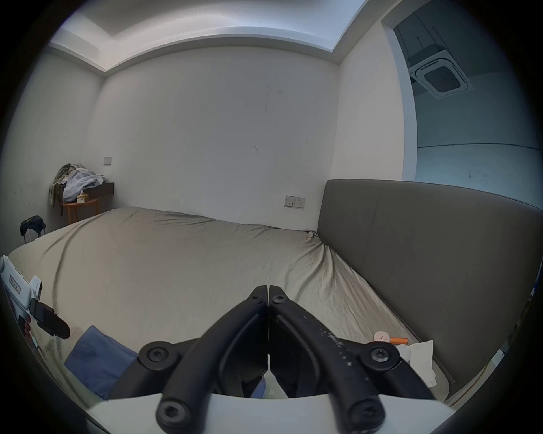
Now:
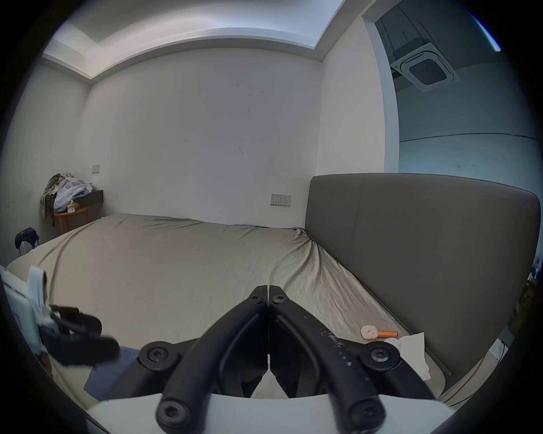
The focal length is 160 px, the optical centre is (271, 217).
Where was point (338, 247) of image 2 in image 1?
[352, 252]
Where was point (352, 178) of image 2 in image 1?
[369, 184]
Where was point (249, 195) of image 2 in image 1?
[263, 195]
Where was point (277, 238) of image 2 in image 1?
[290, 240]
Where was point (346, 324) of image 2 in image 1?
[360, 330]
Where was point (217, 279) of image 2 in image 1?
[231, 279]
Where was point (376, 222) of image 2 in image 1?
[393, 229]
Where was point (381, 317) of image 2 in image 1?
[393, 324]
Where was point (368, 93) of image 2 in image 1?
[387, 99]
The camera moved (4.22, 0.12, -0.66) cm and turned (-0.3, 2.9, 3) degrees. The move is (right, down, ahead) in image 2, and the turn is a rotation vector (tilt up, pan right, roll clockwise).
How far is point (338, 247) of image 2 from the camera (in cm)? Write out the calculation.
In image 1: (352, 252)
Lens distortion: too large to triangulate
Estimated depth ≈ 84.0 cm
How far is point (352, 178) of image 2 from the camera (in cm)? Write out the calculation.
In image 1: (369, 184)
Lens distortion: too large to triangulate
Estimated depth ≈ 75.5 cm
